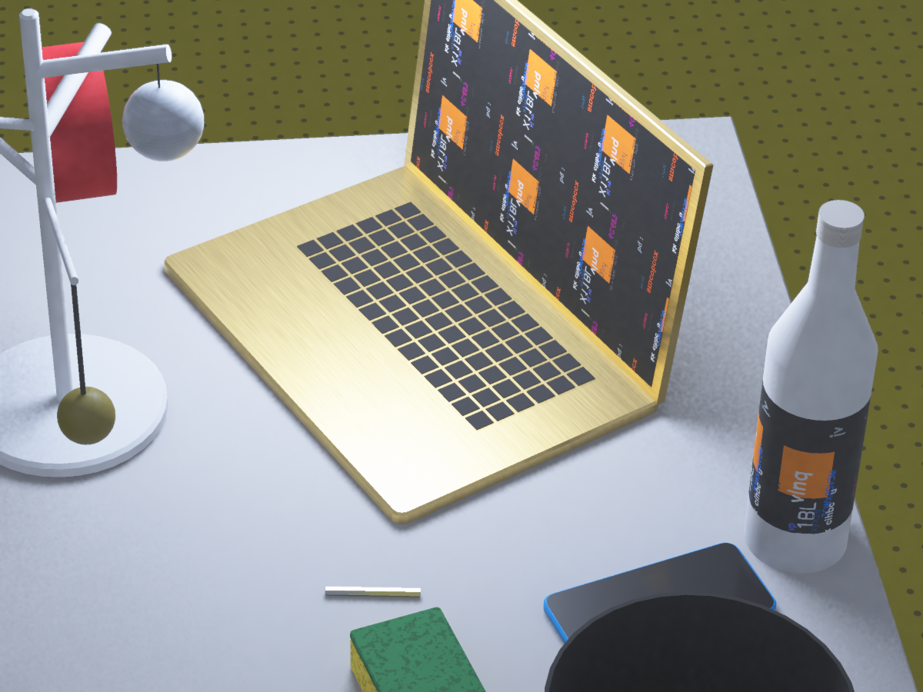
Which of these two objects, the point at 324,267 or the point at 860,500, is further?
the point at 860,500

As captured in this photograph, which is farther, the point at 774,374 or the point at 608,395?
the point at 608,395

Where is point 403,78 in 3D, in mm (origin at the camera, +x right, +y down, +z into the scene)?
(-86, -395, 4086)

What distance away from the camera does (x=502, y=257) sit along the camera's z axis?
225.3cm

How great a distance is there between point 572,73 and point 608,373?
235 millimetres

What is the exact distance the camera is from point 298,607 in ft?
6.45

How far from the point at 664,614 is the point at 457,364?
0.38 meters

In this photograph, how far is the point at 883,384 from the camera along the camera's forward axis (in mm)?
3591

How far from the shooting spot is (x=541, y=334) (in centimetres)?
217.9

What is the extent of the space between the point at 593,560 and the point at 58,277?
0.44 metres

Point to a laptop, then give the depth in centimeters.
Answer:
[473,271], 223.7 centimeters

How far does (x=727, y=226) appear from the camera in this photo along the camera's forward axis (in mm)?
2310

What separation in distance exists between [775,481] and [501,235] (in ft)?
1.29

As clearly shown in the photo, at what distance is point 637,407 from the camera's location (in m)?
2.12

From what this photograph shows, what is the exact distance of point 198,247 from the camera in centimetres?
225.3

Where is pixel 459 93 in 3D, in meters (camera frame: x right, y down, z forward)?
(-0.002, -0.205, 2.241)

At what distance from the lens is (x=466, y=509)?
2.04m

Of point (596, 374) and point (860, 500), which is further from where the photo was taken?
point (860, 500)
